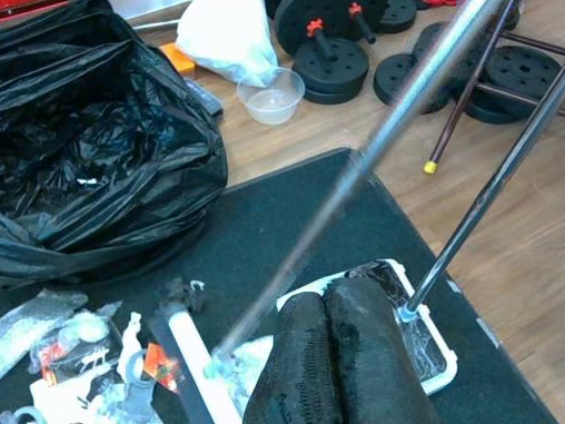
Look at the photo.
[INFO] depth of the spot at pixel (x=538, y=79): 1080 millimetres
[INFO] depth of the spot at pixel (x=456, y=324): 823 millimetres
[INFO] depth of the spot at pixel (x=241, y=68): 1174 millimetres
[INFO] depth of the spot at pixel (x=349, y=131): 1117 millimetres
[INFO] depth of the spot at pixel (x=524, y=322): 835 millimetres
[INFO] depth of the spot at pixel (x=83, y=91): 882 millimetres
